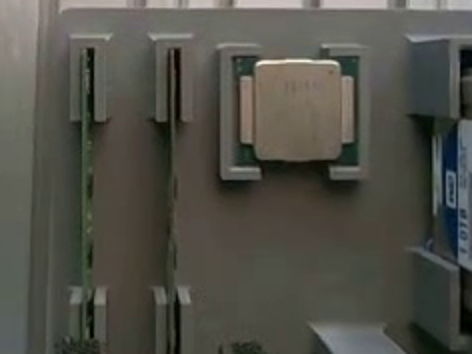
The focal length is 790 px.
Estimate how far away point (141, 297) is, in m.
0.347
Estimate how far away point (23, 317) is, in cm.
35.3
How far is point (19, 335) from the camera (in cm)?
35.3
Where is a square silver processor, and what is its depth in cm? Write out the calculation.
Location: (297, 103)
Edge pixels: (299, 61), (299, 161)
Size in pixels = 161 - 61 = 100 px
Real size: about 4.3 cm
Depth = focal length * real size / size in pixels = 790 * 4.3 / 100 = 34.0 cm
